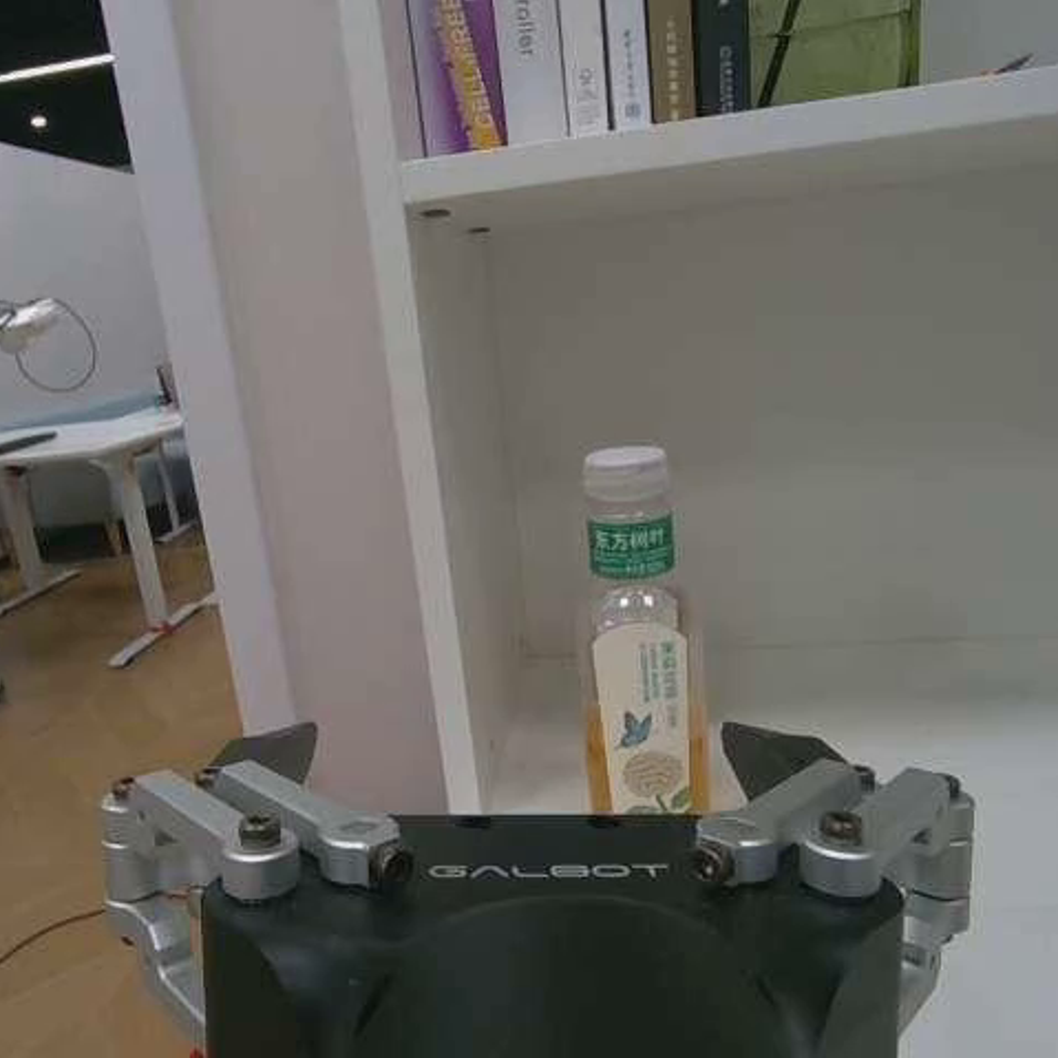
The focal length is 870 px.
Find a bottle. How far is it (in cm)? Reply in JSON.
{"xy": [641, 672], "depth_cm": 40.6}
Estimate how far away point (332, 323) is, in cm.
65.7
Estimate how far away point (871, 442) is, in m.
0.612
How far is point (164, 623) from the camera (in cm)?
299.8
